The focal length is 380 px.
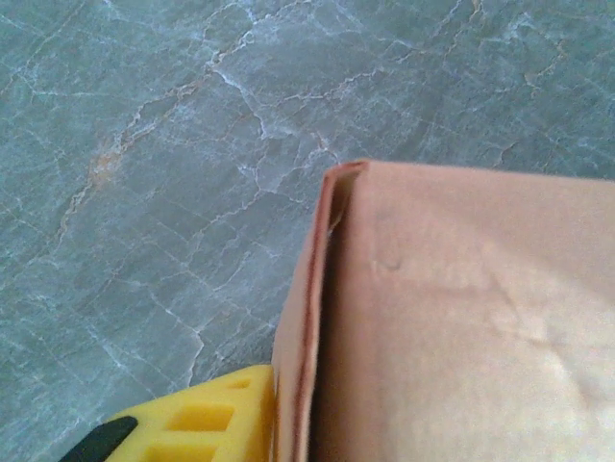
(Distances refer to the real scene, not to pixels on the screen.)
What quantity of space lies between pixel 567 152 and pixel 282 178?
130 mm

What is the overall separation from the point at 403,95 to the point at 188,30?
10.0cm

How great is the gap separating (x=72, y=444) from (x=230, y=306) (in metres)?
0.06

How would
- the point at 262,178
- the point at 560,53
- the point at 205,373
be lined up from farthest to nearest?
the point at 560,53 → the point at 262,178 → the point at 205,373

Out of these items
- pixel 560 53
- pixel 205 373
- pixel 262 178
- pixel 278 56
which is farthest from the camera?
pixel 560 53

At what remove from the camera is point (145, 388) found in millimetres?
119

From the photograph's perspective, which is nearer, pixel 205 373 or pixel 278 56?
pixel 205 373

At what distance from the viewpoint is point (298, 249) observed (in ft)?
0.46

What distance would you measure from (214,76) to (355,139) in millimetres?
66

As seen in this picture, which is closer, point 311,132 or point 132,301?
point 132,301

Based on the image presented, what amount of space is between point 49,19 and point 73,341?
0.451ft

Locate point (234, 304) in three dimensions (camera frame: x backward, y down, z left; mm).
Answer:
(-130, 25, 23)

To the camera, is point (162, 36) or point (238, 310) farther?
point (162, 36)

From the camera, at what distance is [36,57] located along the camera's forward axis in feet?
0.51

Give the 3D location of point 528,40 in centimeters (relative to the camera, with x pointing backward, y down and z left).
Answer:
(-19.0, -9.7, -11.5)

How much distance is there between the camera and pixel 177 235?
13.6 cm

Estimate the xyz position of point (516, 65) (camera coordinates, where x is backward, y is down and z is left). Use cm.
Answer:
(-18.3, -8.1, -10.4)

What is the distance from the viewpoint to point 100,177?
0.460 feet

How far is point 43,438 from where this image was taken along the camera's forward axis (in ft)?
0.36

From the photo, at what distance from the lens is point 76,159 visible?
5.57 inches

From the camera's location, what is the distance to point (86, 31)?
162mm

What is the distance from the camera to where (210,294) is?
13.1cm

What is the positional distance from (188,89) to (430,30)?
4.75 inches
